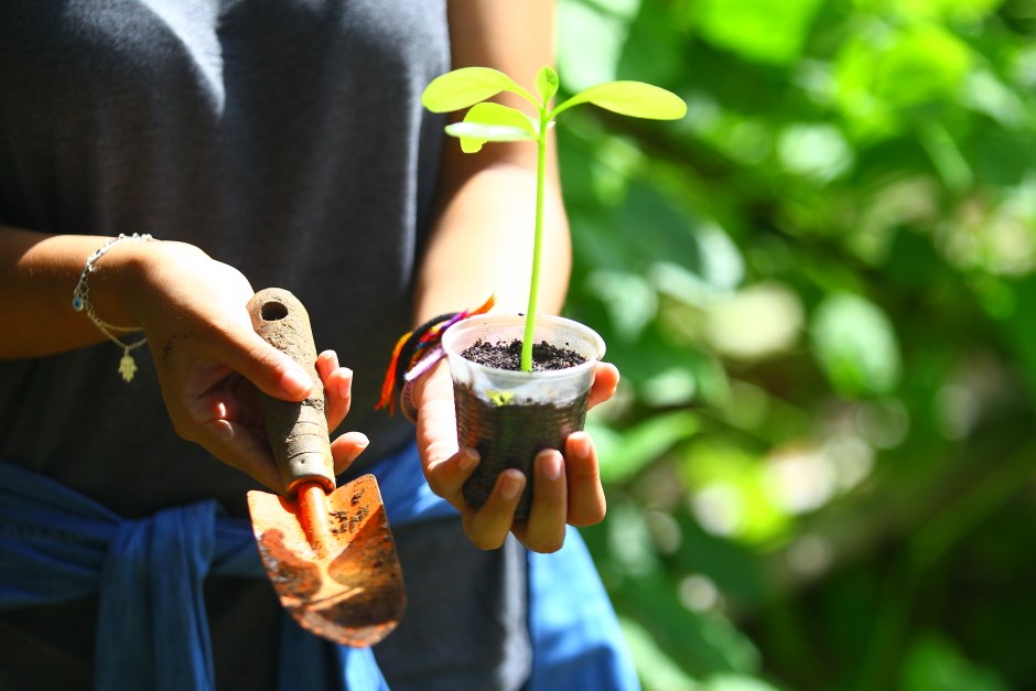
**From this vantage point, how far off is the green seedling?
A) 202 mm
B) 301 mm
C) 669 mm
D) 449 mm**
C)

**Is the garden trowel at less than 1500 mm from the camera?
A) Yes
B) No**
A)

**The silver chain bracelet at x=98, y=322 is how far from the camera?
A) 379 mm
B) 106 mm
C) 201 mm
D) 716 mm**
D)

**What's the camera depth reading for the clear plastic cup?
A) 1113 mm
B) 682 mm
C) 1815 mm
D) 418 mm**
B)

